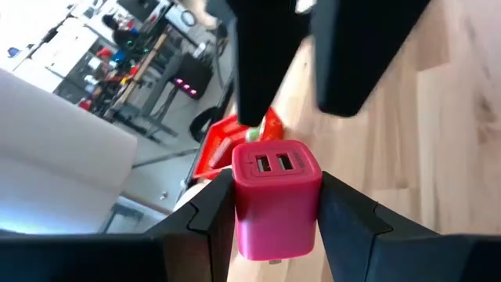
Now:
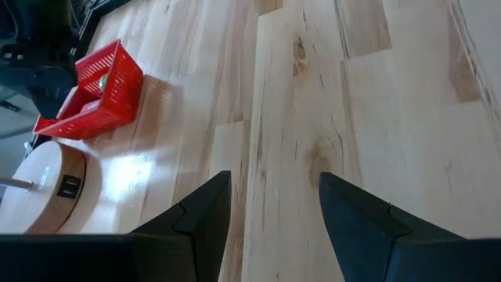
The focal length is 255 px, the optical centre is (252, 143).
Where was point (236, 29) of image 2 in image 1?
[387, 86]
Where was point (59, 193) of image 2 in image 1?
hidden
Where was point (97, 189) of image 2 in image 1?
hidden
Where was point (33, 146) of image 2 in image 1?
[187, 184]
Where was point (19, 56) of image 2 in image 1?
moved
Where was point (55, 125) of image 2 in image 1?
[213, 172]
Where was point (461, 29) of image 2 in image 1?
out of view
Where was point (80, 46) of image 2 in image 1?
[224, 98]
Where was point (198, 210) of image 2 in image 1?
on the gripper
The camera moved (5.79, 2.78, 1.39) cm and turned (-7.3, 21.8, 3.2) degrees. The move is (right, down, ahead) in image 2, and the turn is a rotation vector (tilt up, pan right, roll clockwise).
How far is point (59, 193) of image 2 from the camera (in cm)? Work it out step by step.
Match in image 1: hidden, so can't triangulate
Depth by eye ~ 31.9 cm
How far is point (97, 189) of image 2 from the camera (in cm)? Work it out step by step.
Match in image 1: hidden, so can't triangulate
Depth by eye ~ 33.0 cm
